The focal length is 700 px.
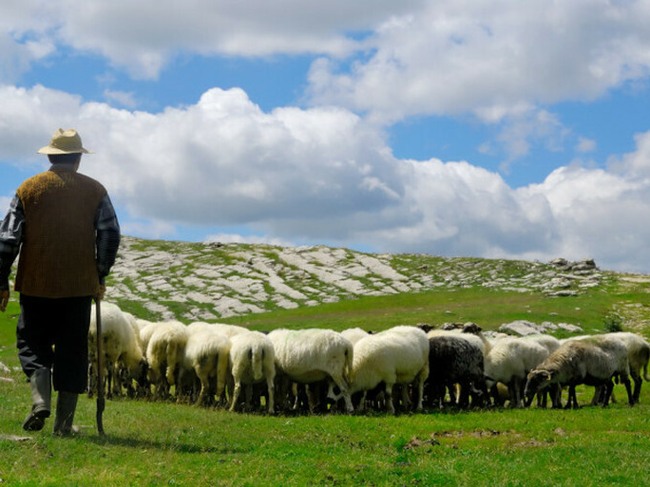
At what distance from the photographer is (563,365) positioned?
21.9 meters

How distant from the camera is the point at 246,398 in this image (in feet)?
67.9

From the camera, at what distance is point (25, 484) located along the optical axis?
768cm

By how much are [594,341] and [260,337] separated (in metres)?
10.9

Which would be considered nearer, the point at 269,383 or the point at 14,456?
the point at 14,456

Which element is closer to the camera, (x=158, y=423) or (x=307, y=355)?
(x=158, y=423)

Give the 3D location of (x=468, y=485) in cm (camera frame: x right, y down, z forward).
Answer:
(197, 332, 968)

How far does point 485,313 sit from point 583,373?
36738 mm

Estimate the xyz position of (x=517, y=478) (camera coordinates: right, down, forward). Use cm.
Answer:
(278, 341, 1023)

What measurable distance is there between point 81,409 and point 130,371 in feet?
26.0

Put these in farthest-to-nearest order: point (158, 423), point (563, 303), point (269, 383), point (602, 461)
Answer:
point (563, 303)
point (269, 383)
point (158, 423)
point (602, 461)

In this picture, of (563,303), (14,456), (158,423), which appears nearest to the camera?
(14,456)

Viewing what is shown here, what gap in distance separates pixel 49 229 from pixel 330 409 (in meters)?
11.8

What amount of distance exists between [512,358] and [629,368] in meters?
4.60

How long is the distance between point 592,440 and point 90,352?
15057mm

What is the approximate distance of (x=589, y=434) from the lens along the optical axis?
15647 mm

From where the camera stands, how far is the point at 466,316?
57171 mm

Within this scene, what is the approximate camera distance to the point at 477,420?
17990mm

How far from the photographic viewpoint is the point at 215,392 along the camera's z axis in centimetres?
2149

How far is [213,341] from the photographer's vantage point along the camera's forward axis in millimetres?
21298

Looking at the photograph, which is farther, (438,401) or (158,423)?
(438,401)

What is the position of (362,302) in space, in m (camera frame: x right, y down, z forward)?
(4.02, 6.33, 75.50)

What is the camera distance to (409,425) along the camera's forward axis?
1683 centimetres
